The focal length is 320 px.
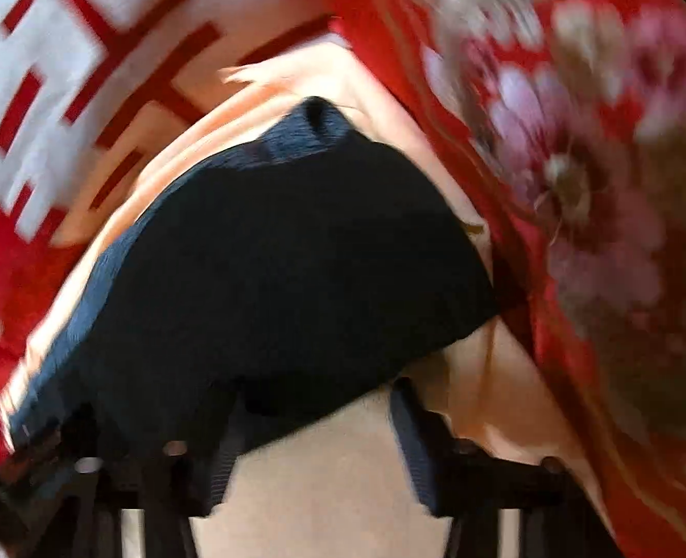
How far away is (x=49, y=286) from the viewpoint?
22.2 centimetres

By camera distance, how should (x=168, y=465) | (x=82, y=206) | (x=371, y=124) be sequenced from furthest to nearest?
(x=82, y=206)
(x=371, y=124)
(x=168, y=465)

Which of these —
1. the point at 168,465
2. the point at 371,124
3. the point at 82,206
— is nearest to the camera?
the point at 168,465

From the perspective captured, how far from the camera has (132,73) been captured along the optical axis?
0.12 m

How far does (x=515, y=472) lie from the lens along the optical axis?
0.06 m

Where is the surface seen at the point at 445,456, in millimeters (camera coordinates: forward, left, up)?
(69, -27, -44)

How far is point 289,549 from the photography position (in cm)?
10.9

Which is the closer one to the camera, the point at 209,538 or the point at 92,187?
the point at 209,538

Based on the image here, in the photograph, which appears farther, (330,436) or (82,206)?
(82,206)

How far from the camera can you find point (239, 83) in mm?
173

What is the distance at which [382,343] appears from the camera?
108 mm

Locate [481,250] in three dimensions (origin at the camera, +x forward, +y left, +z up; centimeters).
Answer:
(10.4, -4.9, 1.1)

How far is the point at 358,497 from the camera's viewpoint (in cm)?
10.4

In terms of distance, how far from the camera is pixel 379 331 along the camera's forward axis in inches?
4.24

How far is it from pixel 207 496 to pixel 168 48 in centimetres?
20.8

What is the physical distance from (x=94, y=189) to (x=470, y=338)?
0.26 m

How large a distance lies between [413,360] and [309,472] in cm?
6.4

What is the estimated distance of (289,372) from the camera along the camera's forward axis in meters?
0.11

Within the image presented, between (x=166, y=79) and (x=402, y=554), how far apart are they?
27.4 centimetres

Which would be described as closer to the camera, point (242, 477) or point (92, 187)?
point (242, 477)

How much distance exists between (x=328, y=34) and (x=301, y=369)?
20.0 centimetres

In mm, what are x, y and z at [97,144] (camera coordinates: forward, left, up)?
(147, 157, 93)

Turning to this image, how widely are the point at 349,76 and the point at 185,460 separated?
0.18 metres
